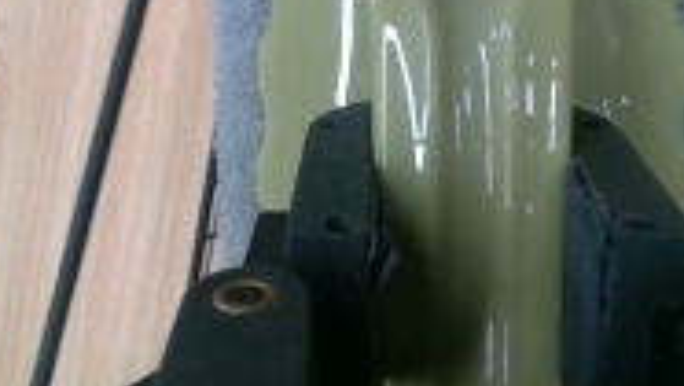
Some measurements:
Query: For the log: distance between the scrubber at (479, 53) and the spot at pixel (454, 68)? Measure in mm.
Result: 3mm.
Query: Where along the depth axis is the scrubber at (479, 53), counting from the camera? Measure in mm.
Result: 84mm.
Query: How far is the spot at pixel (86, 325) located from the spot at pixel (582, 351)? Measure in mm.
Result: 292mm.
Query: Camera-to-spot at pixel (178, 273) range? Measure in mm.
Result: 313mm.
